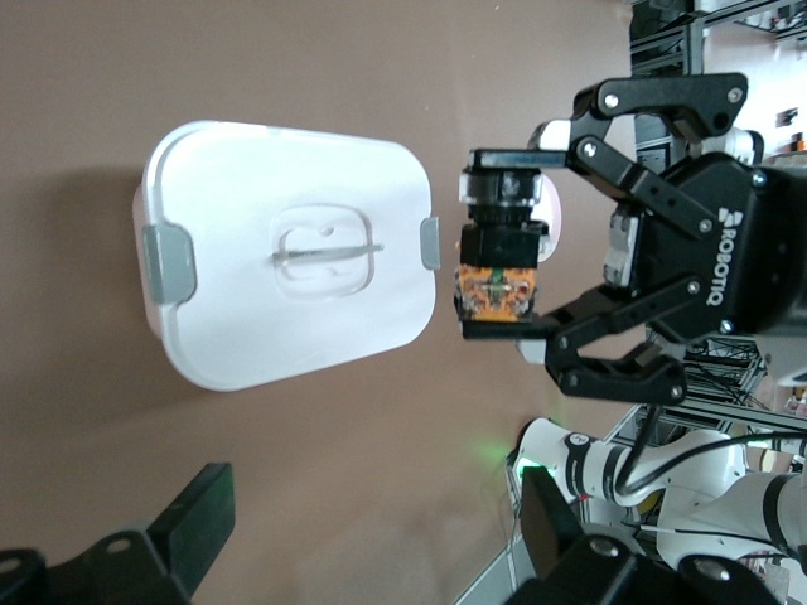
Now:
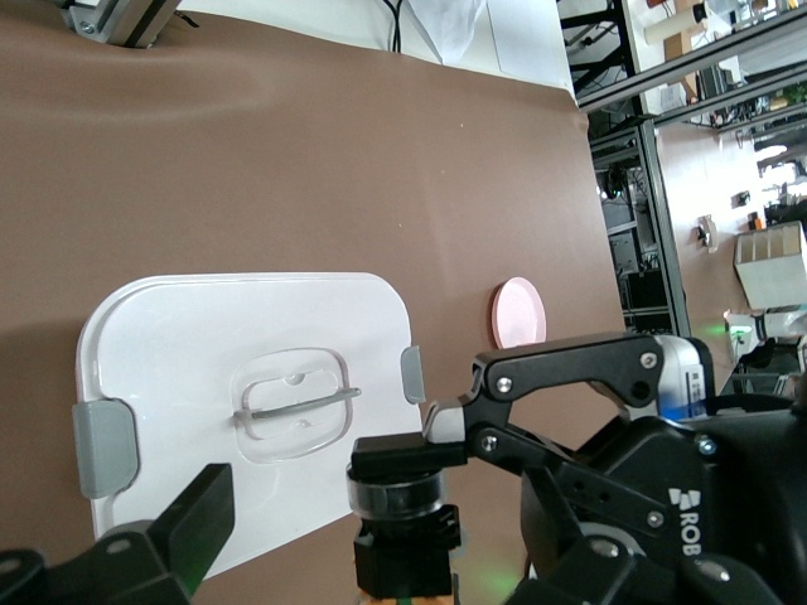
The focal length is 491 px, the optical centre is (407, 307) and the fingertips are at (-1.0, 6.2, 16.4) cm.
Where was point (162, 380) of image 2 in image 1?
[214, 214]
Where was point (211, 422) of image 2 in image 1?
[254, 258]
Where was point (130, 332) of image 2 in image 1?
[188, 167]
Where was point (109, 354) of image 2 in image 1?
[170, 185]
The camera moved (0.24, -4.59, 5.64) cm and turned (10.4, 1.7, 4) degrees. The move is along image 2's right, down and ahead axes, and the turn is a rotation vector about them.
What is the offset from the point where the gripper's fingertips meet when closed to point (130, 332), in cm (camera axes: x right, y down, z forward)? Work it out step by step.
Same point in image 1: (188, 167)
Lens distortion: small
Corrected for the turn = (188, 167) rotated by (-10.4, -1.7, -4) degrees = (171, 274)
Disparity in y = 274 - 332 = -58 px
Pixels from centre = 274 - 307 = -33 px
Depth = (focal length * move down - pixels from centre * move ahead) / disparity = (491 * (-4.59) - (-33) * 5.64) / (-58) = (-2253.69 - (-186.12)) / (-58) = -2067.57 / (-58) = 35.6 cm
Right of the camera: about -20.4 cm
Down from the camera: about 1.8 cm
From the fingertips = (right, down, depth) - fingertips = (-20.4, 1.8, 35.6) - (-1.0, 6.2, 16.4) = (-19.4, -4.4, 19.2) cm
Between the fingers? no
